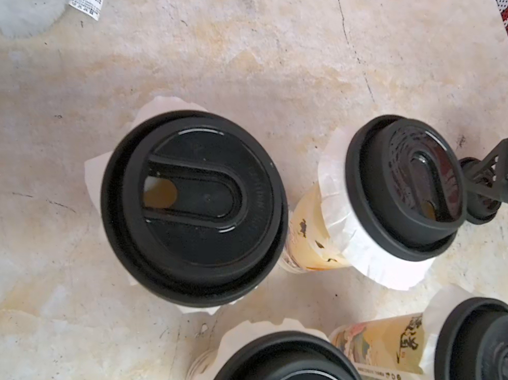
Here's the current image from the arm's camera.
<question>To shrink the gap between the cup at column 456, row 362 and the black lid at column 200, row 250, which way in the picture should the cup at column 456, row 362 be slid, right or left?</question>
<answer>left</answer>
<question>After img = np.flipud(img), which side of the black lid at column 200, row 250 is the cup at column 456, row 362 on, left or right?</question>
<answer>right</answer>
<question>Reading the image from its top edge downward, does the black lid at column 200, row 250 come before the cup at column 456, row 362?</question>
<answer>yes</answer>
